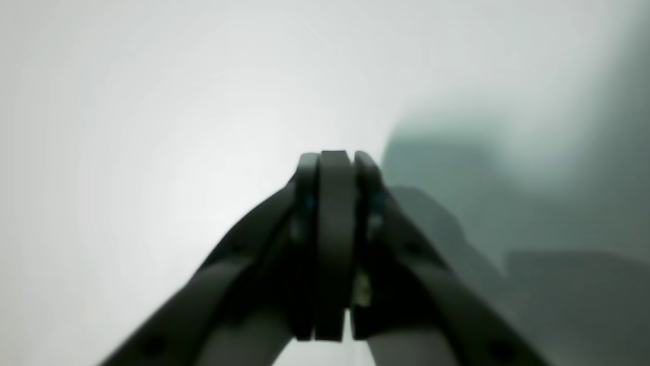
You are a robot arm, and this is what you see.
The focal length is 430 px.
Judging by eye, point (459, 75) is 15.8 cm from the camera.
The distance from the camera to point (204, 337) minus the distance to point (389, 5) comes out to -9.5 cm.
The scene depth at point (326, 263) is 9.6 cm.
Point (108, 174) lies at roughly 19.0 cm from the camera.
